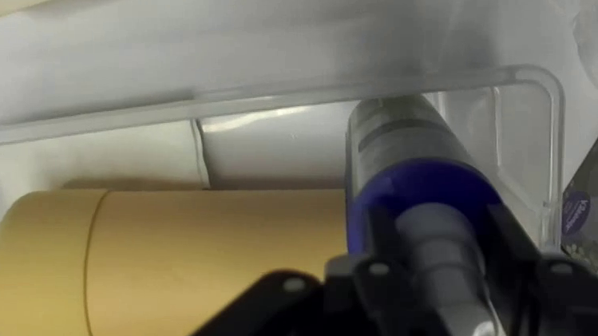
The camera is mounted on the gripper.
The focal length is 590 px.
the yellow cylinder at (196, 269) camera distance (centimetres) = 30.0
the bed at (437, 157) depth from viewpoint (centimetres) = Bed not visible
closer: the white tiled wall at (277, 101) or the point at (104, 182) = No white tiled wall visible
